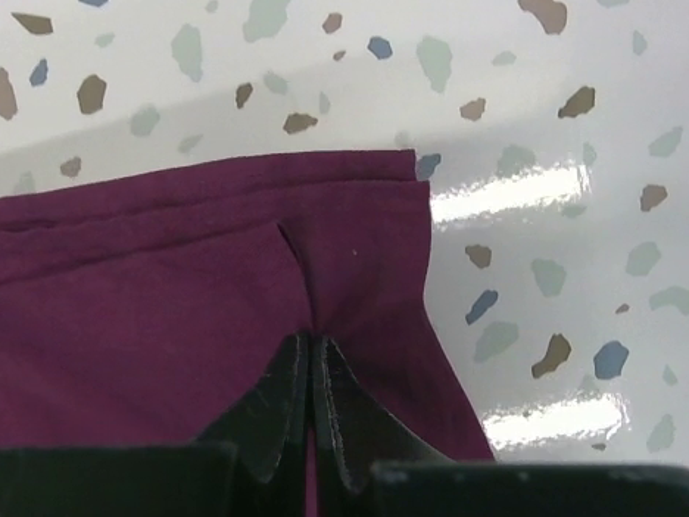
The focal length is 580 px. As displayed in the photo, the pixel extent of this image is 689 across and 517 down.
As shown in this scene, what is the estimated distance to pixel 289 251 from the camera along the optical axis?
0.223 meters

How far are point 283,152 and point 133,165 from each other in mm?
63

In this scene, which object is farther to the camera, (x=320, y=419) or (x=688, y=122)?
(x=688, y=122)

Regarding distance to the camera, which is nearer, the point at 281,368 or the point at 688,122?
the point at 281,368

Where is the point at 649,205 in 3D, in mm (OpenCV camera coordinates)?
(115, -20, 223)

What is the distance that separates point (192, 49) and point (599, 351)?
0.200 meters

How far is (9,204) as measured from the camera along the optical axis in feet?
0.764

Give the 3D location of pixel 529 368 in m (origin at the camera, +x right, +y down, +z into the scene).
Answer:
(0.073, 0.044, 0.230)

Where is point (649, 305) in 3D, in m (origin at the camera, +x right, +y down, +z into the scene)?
(0.117, 0.018, 0.226)

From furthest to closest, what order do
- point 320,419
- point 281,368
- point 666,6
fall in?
point 666,6
point 281,368
point 320,419

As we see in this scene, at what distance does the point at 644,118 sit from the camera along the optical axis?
22.1 centimetres

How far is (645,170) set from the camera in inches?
8.75

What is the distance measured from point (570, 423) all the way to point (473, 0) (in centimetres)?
16.7

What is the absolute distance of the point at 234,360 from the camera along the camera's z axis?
0.748 ft

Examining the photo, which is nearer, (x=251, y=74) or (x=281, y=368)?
(x=281, y=368)

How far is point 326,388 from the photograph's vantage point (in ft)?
0.341

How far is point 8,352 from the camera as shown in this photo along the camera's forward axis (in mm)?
231

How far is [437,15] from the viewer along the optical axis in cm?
22.3

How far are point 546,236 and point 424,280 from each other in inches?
1.95

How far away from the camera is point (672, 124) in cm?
22.0

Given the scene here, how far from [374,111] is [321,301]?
0.250 feet

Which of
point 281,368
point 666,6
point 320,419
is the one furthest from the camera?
point 666,6

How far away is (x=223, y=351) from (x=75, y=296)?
0.209 feet
